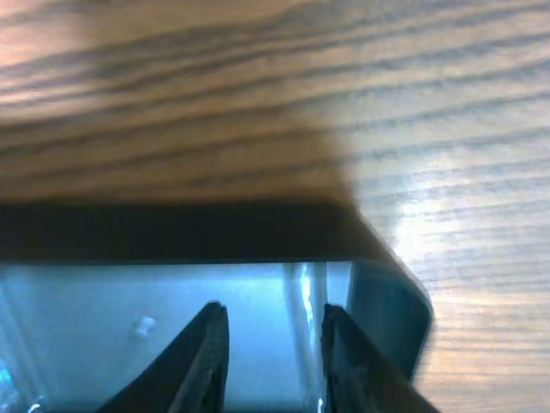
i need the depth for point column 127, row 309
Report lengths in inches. About 5.6 in
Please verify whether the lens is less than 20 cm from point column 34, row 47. Yep
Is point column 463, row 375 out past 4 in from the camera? Yep
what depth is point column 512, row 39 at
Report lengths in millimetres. About 102 mm
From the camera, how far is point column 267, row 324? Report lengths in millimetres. About 147 mm
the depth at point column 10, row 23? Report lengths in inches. About 3.8 in
